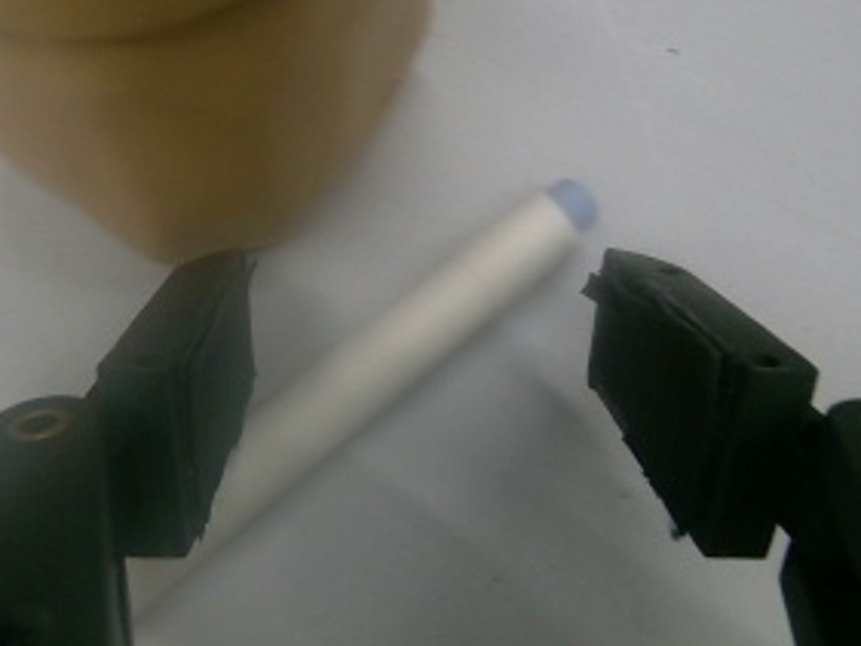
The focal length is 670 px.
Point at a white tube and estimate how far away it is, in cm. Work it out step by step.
Position in the image: (311, 420)
Opposite edges: (325, 360), (372, 417)
Size in pixels = √((372 − 325)² + (417 − 360)²) = 74 px
Physical size ≈ 1.2 cm
Depth = focal length × physical size / size in pixels = 670 × 1.2 / 74 = 10.9 cm
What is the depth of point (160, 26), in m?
0.064
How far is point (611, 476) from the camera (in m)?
0.108
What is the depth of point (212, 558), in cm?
9.8
